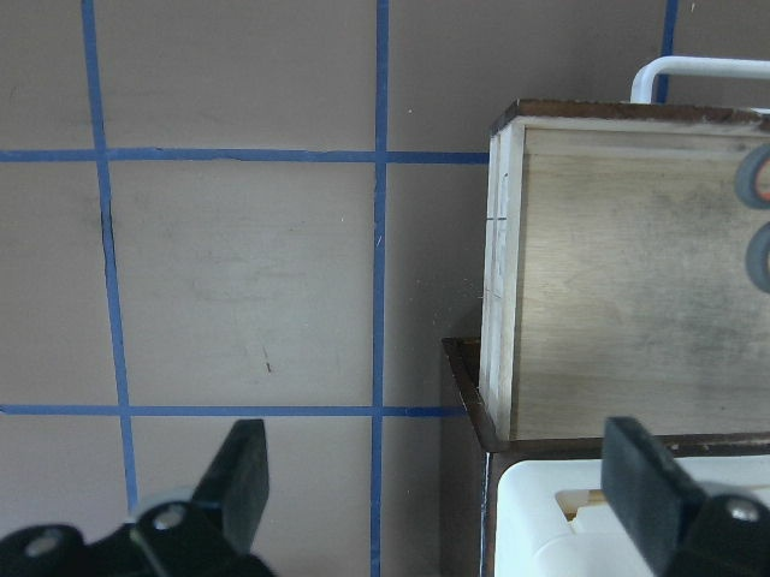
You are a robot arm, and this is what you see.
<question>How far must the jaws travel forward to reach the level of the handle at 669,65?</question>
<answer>Close to 21.1 cm.</answer>
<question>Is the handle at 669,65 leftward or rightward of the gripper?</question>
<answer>From what I can see, right.</answer>
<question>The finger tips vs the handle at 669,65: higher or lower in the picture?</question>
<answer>The finger tips are lower in the picture.</answer>
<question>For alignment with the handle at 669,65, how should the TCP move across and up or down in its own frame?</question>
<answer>Go 14.8 cm right and 13.2 cm up.</answer>
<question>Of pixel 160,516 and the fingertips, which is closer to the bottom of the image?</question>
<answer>Pixel 160,516 is nearer the bottom of the image than the fingertips.</answer>
